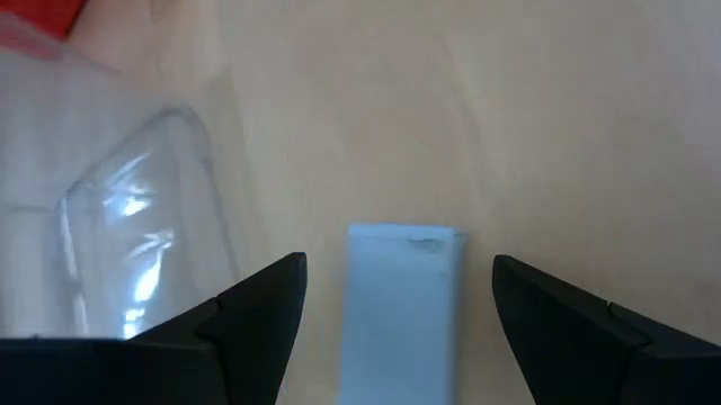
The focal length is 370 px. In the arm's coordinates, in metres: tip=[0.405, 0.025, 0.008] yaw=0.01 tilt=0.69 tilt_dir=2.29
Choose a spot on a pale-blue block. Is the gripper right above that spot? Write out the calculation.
Pale-blue block: pixel (402, 306)
Going straight down, the gripper lands at: (397, 269)
Offset right in the image ≈ 0.001 m
Offset up in the image ≈ -0.010 m
Image right, in the arm's axes = (cos(yaw), sin(yaw)) = (cos(0.01), sin(0.01)) = (1.000, 0.010)
Image up, in the arm's axes = (-sin(yaw), cos(yaw)) = (-0.010, 1.000)
Move = offset right × image right + offset up × image up = 0.001 × (1.000, 0.010) + (-0.010) × (-0.010, 1.000) = (0.001, -0.010) m
Target = tip + move = (0.405, 0.025) + (0.001, -0.010) = (0.406, 0.015) m
Length of the move = √(0.001² + (-0.010)²) = 0.010 m
Lined up (within 0.02 m)? 0.010 < 0.02, so yes
